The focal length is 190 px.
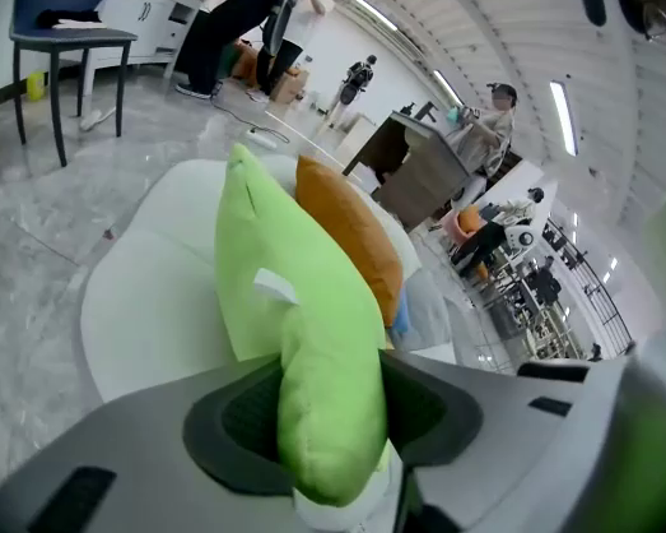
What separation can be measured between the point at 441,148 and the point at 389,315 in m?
1.102

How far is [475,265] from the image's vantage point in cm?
242.2

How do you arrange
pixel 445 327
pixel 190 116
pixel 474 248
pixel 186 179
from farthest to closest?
pixel 474 248 → pixel 190 116 → pixel 445 327 → pixel 186 179

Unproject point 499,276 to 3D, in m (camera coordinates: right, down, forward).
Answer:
(3.039, 0.200, 2.874)

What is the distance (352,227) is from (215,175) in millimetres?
266

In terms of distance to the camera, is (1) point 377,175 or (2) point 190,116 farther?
(1) point 377,175

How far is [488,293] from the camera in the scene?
115.27 inches

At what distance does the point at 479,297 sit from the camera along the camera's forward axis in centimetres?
275.7

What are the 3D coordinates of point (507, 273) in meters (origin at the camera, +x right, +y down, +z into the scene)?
(3.128, 0.154, 2.768)

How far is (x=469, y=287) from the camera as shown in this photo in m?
2.574

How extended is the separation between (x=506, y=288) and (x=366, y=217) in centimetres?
389.2

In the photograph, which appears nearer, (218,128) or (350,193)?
(350,193)

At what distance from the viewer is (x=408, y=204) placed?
1.232 metres

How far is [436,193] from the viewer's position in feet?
3.800

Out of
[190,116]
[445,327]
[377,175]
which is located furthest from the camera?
[377,175]

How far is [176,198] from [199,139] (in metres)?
0.861

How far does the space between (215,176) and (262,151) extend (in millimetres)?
969

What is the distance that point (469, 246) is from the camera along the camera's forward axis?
244.1 cm

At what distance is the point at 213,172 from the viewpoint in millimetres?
297

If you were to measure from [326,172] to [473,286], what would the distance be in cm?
347.6

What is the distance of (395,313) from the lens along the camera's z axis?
1.123 ft

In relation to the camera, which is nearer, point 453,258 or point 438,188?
point 438,188

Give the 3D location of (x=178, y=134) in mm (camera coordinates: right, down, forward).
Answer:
(-756, -642, 664)
